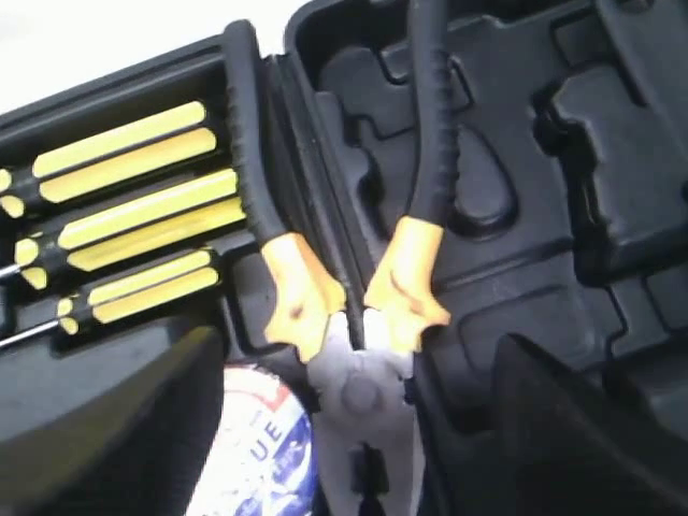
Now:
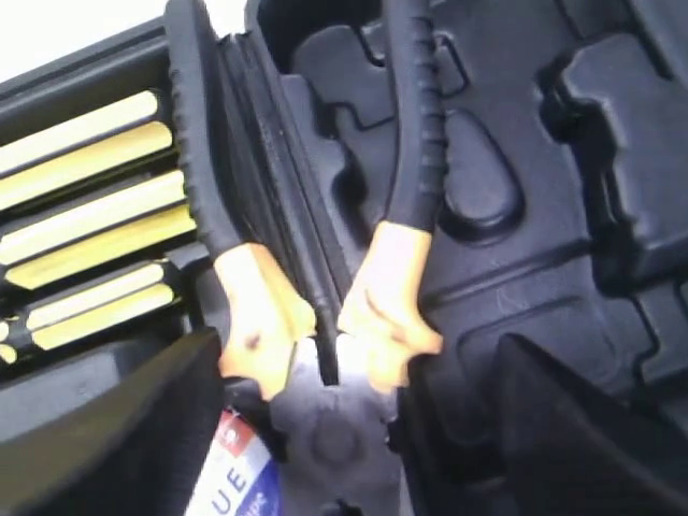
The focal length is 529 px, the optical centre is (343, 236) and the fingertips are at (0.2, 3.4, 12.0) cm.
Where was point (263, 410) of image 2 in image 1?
[301, 370]
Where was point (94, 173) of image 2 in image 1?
[144, 172]
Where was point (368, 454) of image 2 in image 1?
[387, 405]
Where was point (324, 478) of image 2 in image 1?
[351, 425]
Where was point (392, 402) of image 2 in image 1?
[409, 364]
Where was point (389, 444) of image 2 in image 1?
[405, 397]
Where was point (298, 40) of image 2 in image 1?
[325, 60]
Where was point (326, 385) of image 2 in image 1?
[354, 349]
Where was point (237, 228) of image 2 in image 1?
[282, 220]
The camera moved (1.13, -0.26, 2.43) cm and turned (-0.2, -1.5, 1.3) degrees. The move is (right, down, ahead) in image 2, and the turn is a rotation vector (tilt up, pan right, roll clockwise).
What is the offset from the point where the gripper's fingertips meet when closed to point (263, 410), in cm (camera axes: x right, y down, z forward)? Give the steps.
Match in image 1: (301, 370)
Lens distortion: small
Corrected for the turn = (301, 370) rotated by (0.2, 1.5, -1.3) degrees = (318, 369)
Parallax in x = 318 - 263 = 55 px
Pixels from centre = 318 - 343 = -25 px
Depth = (focal length × move right - pixels from centre × move ahead) / parallax = (529 × 1.13 - (-25) × 2.43) / 55 = (597.77 - (-60.75)) / 55 = 658.52 / 55 = 12.0 cm
Right of the camera = (x - centre x) × depth / focal length = (263 - 343) × 12.0 / 529 = -1.8 cm
Down from the camera = (y - centre y) × depth / focal length = (410 - 236) × 12.0 / 529 = 3.9 cm
From the fingertips = (right, down, depth) - fingertips = (-1.8, 3.9, 12.0) - (0.2, 3.4, 12.0) = (-2.0, 0.5, 0.0) cm
Is that point where the fingertips would close? yes
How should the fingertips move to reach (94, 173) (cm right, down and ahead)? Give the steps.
Match in image 1: (144, 172)
Lens distortion: small
Corrected for the turn = (144, 172) rotated by (0.2, 1.5, -1.3) degrees = (158, 175)
Parallax in x = 158 - 94 = 64 px
Pixels from centre = 158 - 343 = -185 px
Depth = (focal length × move right - pixels from centre × move ahead) / parallax = (529 × 1.13 - (-185) × 2.43) / 64 = (597.77 - (-449.55)) / 64 = 1047.32 / 64 = 16.4 cm
Right of the camera = (x - centre x) × depth / focal length = (94 - 343) × 16.4 / 529 = -7.7 cm
Down from the camera = (y - centre y) × depth / focal length = (173 - 236) × 16.4 / 529 = -2.0 cm
From the fingertips = (right, down, depth) - fingertips = (-7.7, -2.0, 16.4) - (0.2, 3.4, 12.0) = (-7.9, -5.4, 4.4) cm
Is that point where the fingertips would close? no
